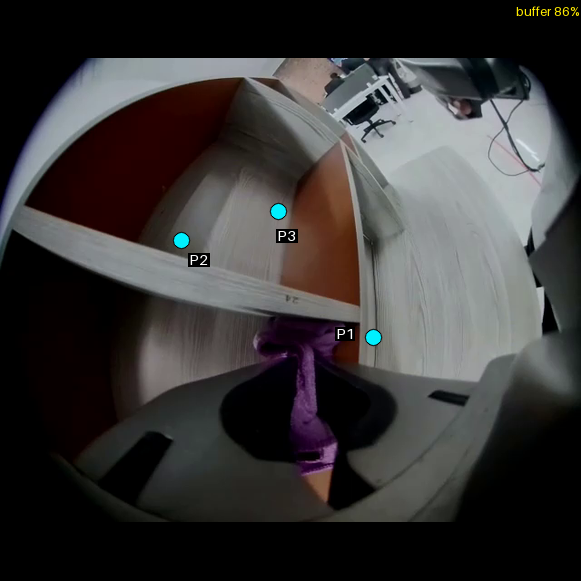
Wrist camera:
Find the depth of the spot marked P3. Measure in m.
0.239m
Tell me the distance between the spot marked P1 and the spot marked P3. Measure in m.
0.422m
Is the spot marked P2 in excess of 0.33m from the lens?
No
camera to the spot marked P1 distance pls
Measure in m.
0.370m
